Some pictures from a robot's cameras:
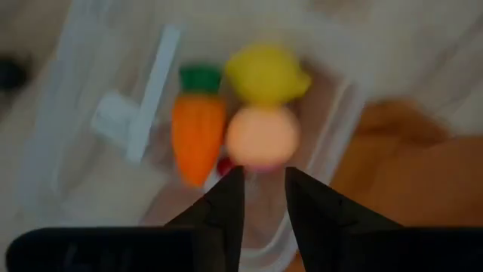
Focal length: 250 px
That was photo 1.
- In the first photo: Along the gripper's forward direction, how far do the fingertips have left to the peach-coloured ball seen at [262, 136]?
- 0.065 m
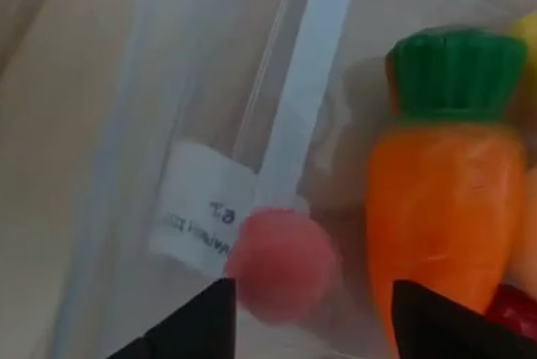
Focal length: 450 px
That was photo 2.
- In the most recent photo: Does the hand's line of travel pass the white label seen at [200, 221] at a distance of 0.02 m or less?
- no
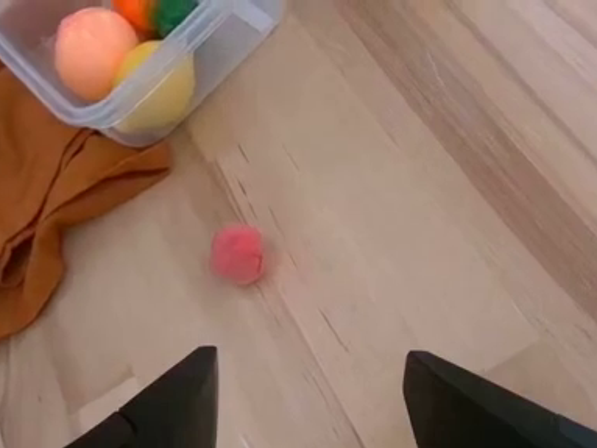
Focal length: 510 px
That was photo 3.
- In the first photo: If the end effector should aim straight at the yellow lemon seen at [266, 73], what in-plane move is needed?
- right 0.005 m, up 0.040 m
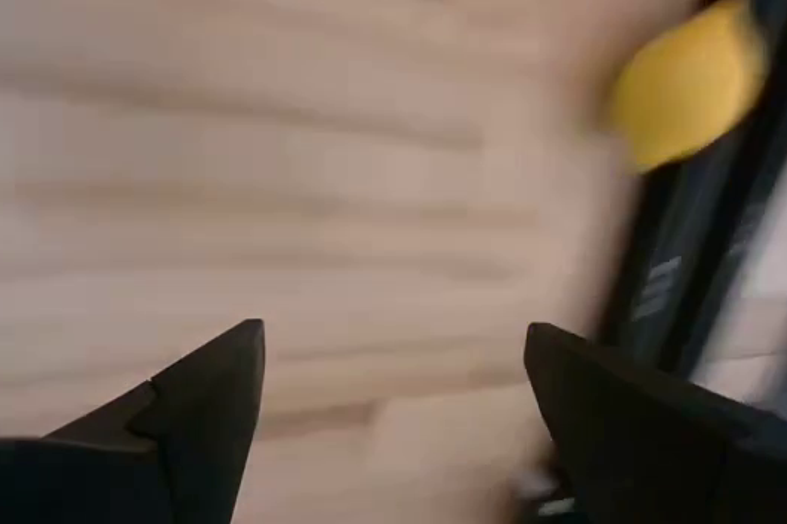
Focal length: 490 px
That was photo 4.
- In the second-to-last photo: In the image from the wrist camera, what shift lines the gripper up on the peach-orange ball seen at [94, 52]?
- left 0.105 m, up 0.079 m
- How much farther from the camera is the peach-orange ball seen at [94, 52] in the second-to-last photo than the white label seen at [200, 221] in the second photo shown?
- 0.152 m
